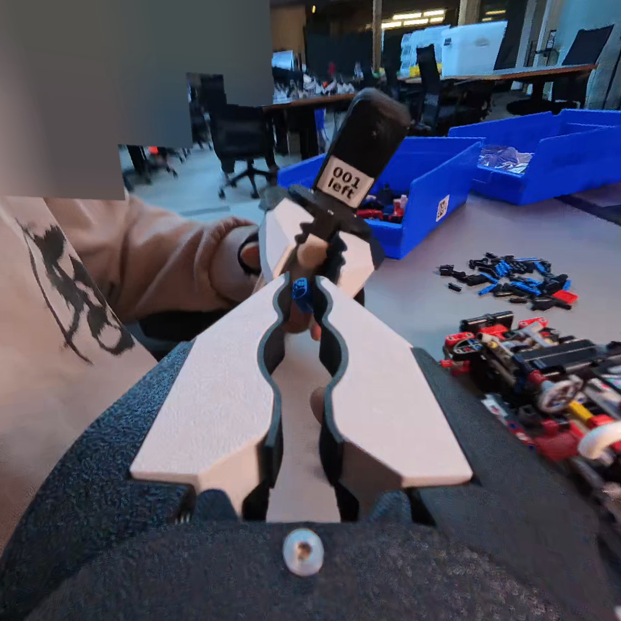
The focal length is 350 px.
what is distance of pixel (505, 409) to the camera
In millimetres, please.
about 235 mm
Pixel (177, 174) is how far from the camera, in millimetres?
about 4224 mm
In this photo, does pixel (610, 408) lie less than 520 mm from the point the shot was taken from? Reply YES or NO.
YES
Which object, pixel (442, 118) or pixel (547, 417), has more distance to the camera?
pixel (442, 118)
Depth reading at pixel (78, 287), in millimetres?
about 271 mm
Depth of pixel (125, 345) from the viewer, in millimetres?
about 284 mm
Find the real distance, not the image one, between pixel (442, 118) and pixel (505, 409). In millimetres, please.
about 3585 mm
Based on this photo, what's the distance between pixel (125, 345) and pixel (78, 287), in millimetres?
about 58 mm
